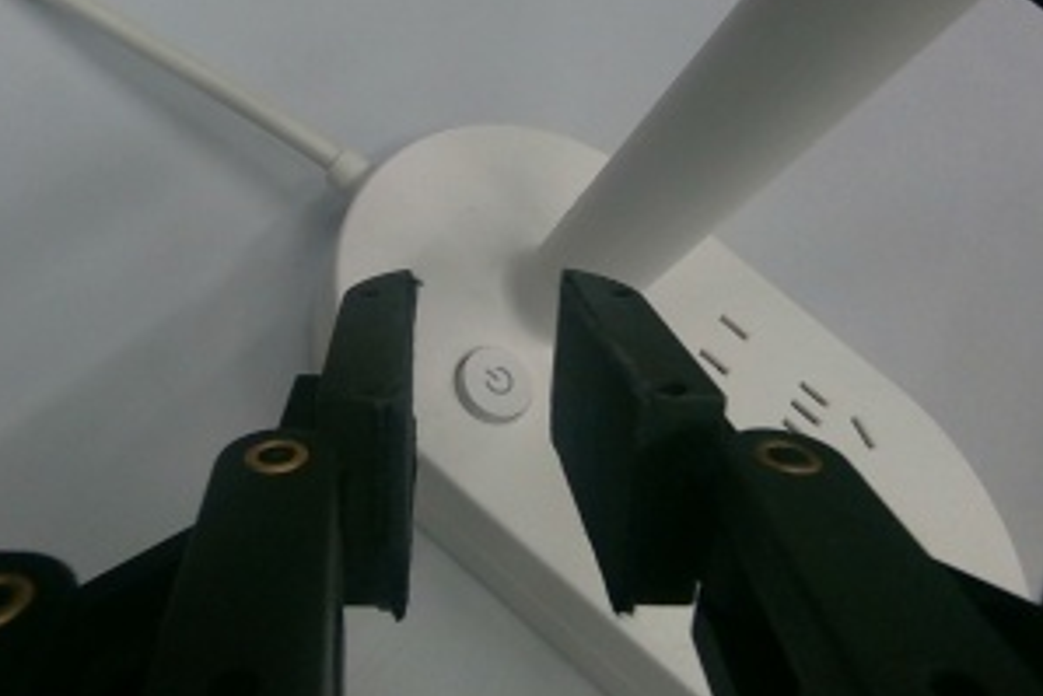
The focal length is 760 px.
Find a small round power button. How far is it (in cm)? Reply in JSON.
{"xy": [491, 386], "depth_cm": 15.2}
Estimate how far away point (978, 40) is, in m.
0.349
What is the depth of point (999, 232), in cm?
28.5
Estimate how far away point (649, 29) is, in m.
0.277
